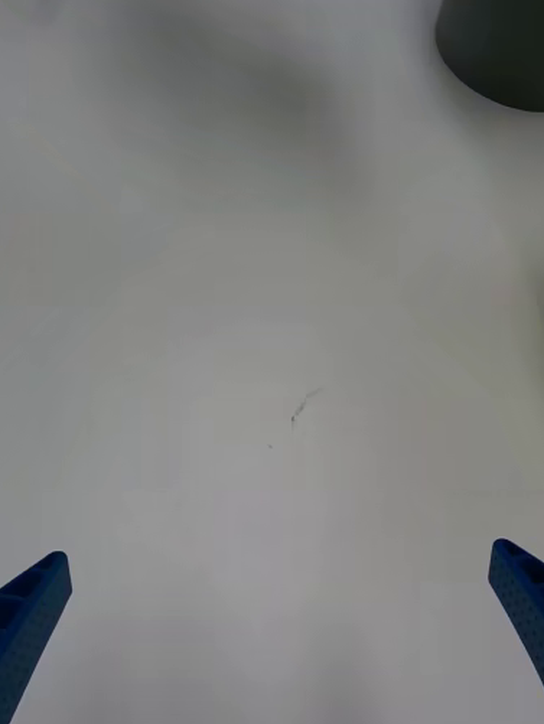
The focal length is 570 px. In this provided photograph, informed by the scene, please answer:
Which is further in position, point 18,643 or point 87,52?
point 87,52

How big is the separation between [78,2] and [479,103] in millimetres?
352

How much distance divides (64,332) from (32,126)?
17.7 centimetres

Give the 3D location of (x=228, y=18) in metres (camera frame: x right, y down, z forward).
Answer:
(-0.037, -0.293, 0.502)

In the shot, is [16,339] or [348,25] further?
[348,25]

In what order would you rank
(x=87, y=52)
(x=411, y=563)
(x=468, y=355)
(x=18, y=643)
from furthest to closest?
(x=87, y=52) > (x=468, y=355) > (x=411, y=563) > (x=18, y=643)

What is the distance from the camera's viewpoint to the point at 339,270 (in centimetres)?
40.5

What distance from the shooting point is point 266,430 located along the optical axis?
344 mm

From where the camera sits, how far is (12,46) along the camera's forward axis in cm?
46.5

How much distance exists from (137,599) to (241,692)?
73 millimetres

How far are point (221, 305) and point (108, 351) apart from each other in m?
0.078

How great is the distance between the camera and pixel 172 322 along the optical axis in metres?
0.369

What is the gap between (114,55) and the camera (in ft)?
1.540

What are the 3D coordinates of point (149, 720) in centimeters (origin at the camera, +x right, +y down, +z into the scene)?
(-6.1, 17.9, 27.0)

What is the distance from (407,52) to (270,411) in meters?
0.372

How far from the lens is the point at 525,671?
30.2 cm

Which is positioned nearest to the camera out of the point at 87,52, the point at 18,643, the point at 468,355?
the point at 18,643

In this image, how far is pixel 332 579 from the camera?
0.310 m

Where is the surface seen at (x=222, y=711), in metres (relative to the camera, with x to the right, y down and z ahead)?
(-0.025, 0.178, 0.275)

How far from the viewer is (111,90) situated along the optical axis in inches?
17.87

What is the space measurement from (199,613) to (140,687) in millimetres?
46

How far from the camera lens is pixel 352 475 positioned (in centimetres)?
33.8

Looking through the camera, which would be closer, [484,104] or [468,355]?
[468,355]
